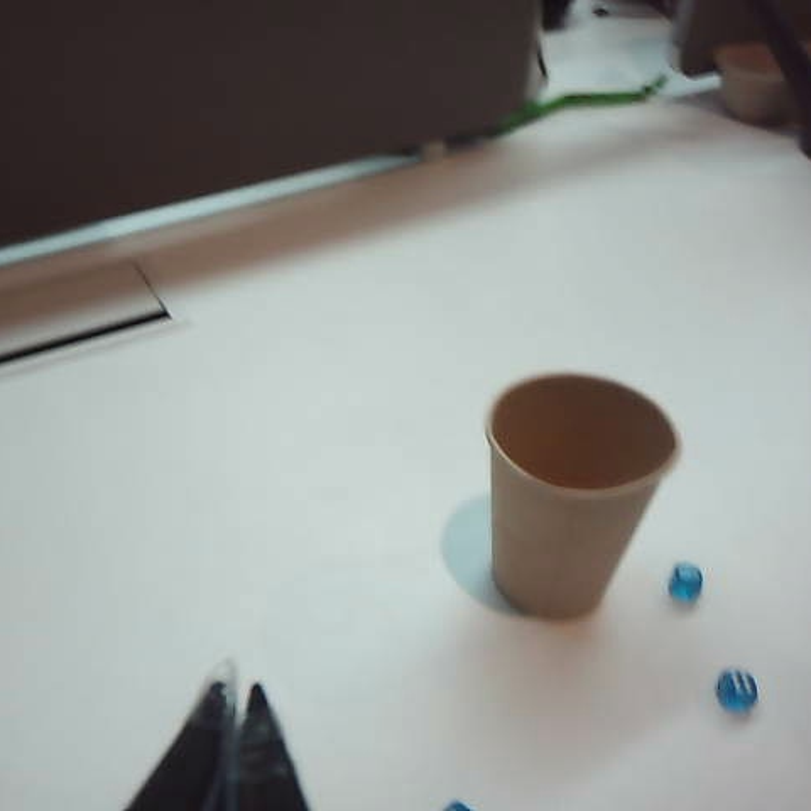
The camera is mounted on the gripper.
The gripper must shift which way to line up with the cup seen at 585,448, left or right? Format: JSON
=> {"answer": "right"}
